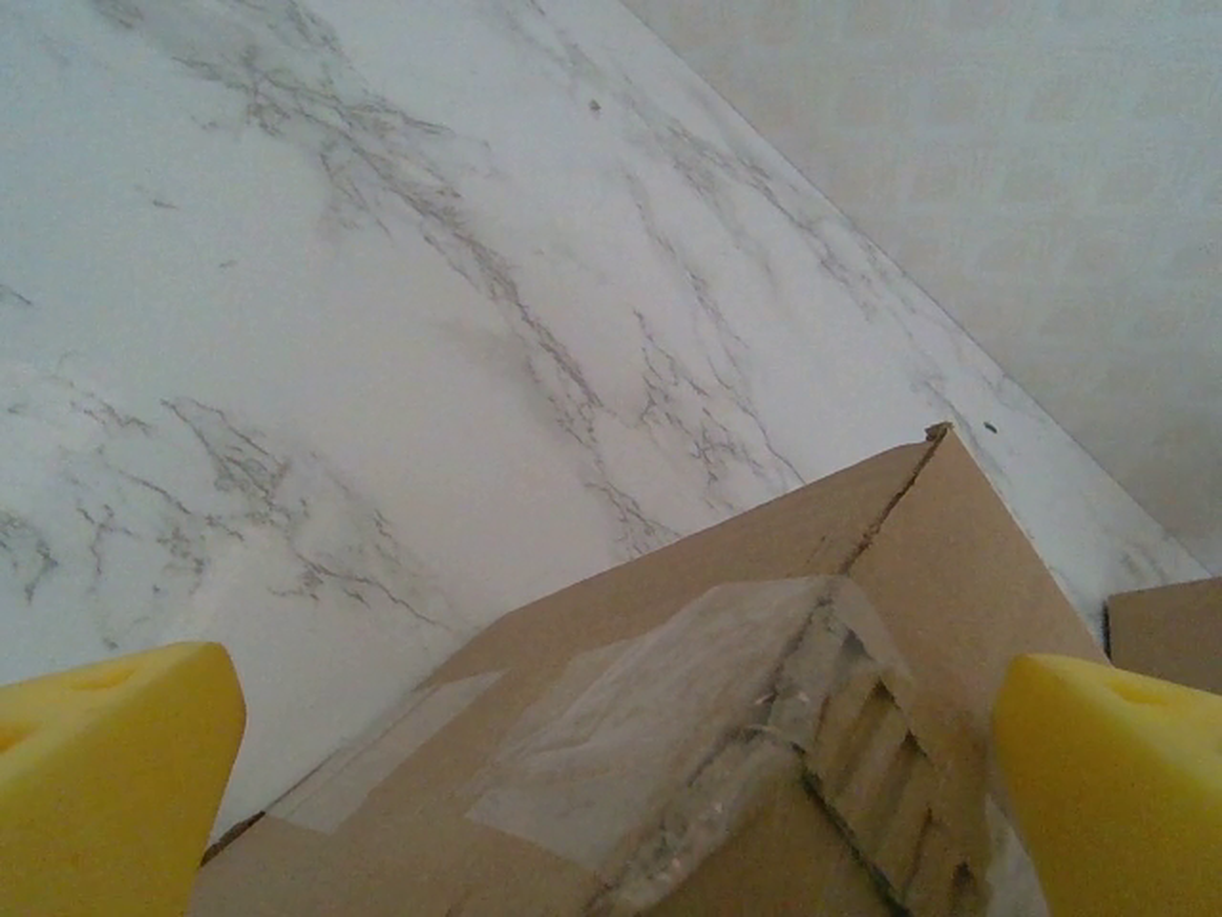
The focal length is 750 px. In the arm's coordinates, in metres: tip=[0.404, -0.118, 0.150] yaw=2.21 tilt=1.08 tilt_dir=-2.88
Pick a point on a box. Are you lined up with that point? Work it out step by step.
Box: pixel (388, 831)
Going straight down, the gripper lands at: (615, 688)
Gap right in the image: about -0.014 m
Gap up in the image: about -0.017 m
Image right, in the arm's axes = (cos(yaw), sin(yaw)) = (cos(2.21), sin(2.21)) = (-0.597, 0.803)
Image up, in the arm's axes = (-sin(yaw), cos(yaw)) = (-0.803, -0.597)
Move = gap right * image right + gap up * image up = -0.014 * (-0.597, 0.803) + (-0.017) * (-0.803, -0.597) = (0.022, -0.001) m
Target = tip + move = (0.404, -0.118) + (0.022, -0.001) = (0.426, -0.119) m
Length of the move = sqrt(0.022^2 + (-0.001)^2) = 0.022 m
Lined up (within 0.02 m)? 0.022 >= 0.02, so no
